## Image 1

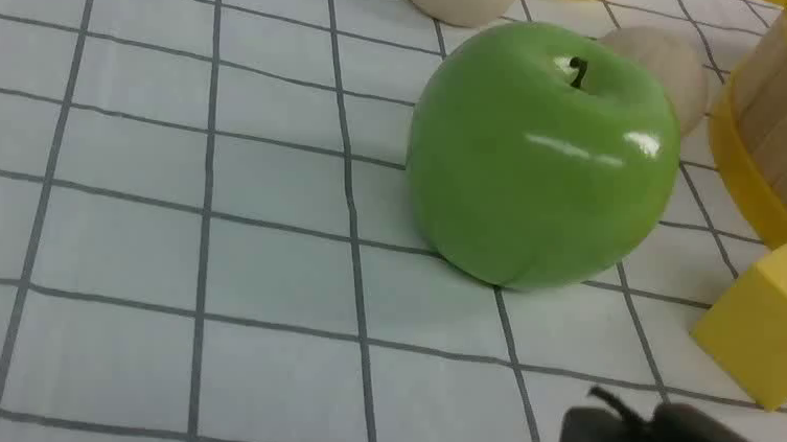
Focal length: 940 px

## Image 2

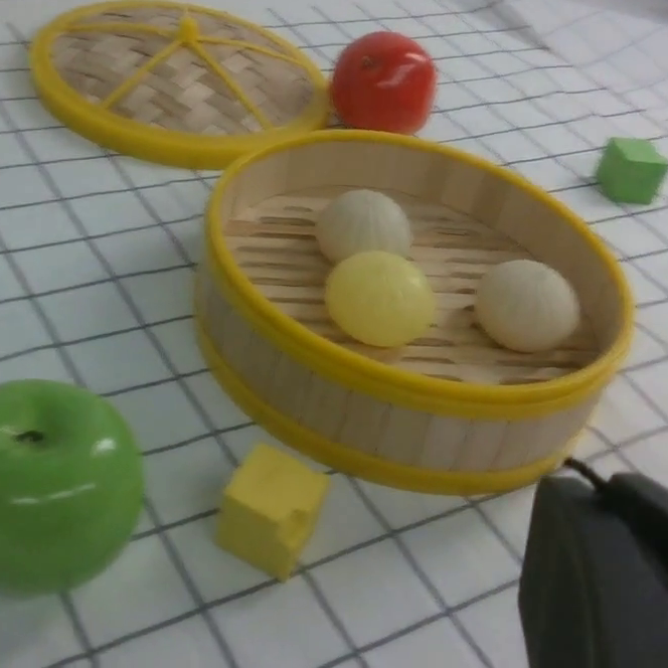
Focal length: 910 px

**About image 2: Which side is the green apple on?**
left

